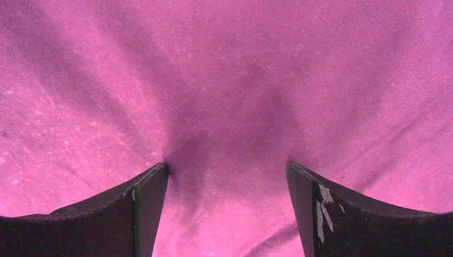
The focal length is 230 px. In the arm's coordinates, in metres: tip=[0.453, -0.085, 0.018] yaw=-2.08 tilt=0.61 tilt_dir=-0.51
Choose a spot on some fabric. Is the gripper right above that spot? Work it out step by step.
Fabric: at (222, 88)
Going straight down, the gripper lands at: (227, 171)
Error right in the picture ≈ -0.003 m
Error up in the picture ≈ 0.053 m
Picture right, in the arm's axes = (cos(yaw), sin(yaw)) = (cos(-2.08), sin(-2.08)) = (-0.487, -0.873)
Picture up, in the arm's axes = (-sin(yaw), cos(yaw)) = (0.873, -0.487)
Move = error right · picture right + error up · picture up = -0.003 · (-0.487, -0.873) + 0.053 · (0.873, -0.487) = (0.048, -0.023) m
Target = tip + move = (0.453, -0.085) + (0.048, -0.023) = (0.501, -0.108) m
Length of the move = √(0.048² + (-0.023)²) = 0.053 m
Lined up (within 0.02 m)? 0.053 ≥ 0.02, so no
